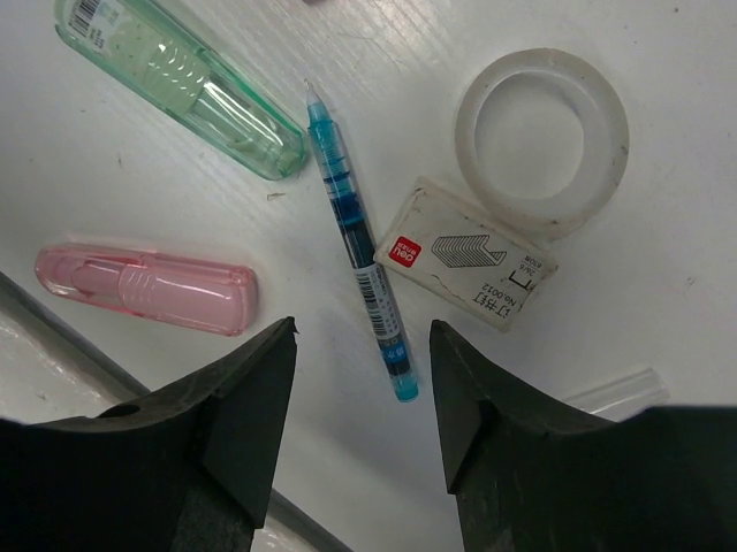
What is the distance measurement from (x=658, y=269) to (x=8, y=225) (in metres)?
0.245

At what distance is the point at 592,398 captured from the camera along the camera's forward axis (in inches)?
7.08

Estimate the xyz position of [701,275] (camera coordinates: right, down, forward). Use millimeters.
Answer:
(114, 1, 158)

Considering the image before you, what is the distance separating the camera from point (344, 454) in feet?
0.664

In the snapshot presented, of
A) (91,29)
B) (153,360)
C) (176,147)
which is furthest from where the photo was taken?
(153,360)

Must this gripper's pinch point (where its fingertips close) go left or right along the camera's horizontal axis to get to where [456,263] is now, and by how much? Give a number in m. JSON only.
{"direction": "right", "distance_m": 0.031}

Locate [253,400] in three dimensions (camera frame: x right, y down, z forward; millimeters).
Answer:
(-28, 29, 102)

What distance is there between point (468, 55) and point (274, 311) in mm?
114

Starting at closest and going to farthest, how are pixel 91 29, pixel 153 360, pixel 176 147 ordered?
pixel 91 29
pixel 176 147
pixel 153 360

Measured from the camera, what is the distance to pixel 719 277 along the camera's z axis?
15.7 cm

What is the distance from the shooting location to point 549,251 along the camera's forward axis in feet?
0.479

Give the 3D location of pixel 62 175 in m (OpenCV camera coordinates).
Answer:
(-0.117, -0.036, 0.165)

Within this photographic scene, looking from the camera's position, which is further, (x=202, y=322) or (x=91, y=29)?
(x=202, y=322)

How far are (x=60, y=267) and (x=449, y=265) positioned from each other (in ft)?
0.473

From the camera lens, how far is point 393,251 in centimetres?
14.8

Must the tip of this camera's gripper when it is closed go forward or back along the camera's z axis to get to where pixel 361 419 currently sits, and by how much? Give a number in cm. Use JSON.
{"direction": "forward", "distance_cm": 4.5}

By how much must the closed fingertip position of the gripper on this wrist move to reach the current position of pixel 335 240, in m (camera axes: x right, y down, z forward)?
(-0.010, -0.031, 0.016)

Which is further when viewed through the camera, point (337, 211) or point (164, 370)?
point (164, 370)

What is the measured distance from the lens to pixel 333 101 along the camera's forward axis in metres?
0.148

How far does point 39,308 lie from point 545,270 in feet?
0.663

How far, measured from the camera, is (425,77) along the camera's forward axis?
0.142m

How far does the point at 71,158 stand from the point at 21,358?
94mm

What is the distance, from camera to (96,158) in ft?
0.531

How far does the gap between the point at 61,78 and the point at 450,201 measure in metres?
0.139

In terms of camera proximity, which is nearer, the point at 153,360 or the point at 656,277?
the point at 656,277

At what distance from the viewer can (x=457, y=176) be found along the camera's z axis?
0.152m

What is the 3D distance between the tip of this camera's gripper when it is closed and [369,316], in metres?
0.021
